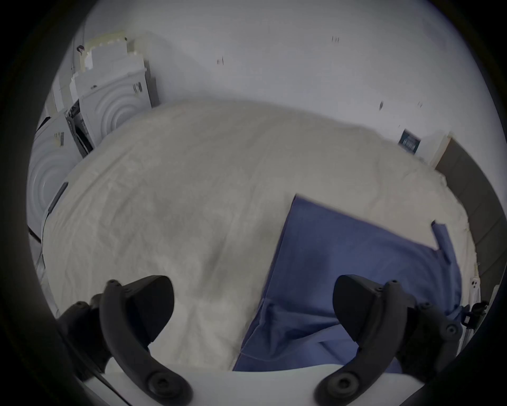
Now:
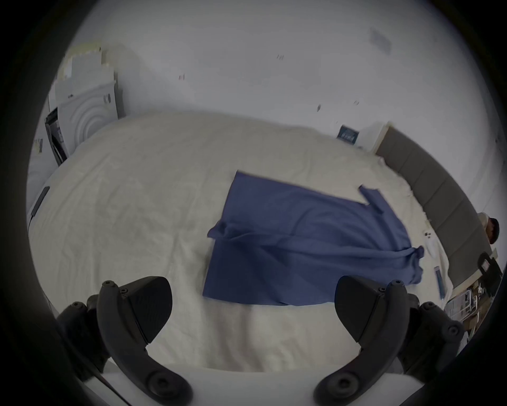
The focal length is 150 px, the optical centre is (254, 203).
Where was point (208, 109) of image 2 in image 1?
[252, 98]
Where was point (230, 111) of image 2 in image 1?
[278, 102]
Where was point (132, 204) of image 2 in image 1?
[136, 235]
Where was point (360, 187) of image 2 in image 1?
[433, 224]
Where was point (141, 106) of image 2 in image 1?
[177, 95]
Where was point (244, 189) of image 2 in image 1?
[305, 226]
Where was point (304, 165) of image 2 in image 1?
[379, 188]
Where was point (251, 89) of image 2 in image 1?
[303, 77]
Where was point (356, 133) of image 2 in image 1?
[418, 141]
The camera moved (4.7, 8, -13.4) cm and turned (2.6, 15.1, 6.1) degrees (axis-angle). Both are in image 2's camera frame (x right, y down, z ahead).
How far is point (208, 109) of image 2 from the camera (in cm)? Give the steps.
Same point in image 1: (252, 98)
Lens distortion: too large to triangulate
Estimated depth ≈ 90.2 cm
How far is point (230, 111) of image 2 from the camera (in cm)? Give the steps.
Same point in image 1: (278, 102)
Lens distortion: too large to triangulate
Estimated depth ≈ 91.9 cm
